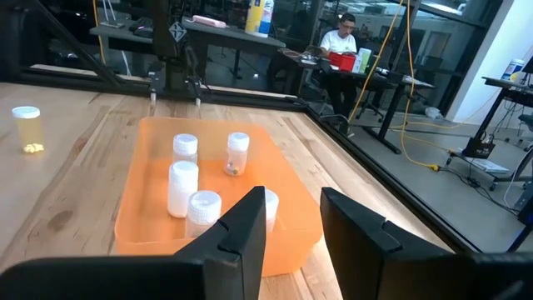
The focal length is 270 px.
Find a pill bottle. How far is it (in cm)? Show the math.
Position in the image: (237, 138)
Edge pixels: (234, 175), (239, 132)
Span in pixels = sqrt((239 - 234)^2 + (175 - 132)^2) = 43 px
True span ≈ 6.8 cm
Depth = focal length * true span / span in pixels = 270 * 6.8 / 43 = 42.7 cm
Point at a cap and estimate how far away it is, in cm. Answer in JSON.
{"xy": [22, 112], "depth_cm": 34.9}
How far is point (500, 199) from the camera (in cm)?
240.9
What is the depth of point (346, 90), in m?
2.855
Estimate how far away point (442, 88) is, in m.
4.053
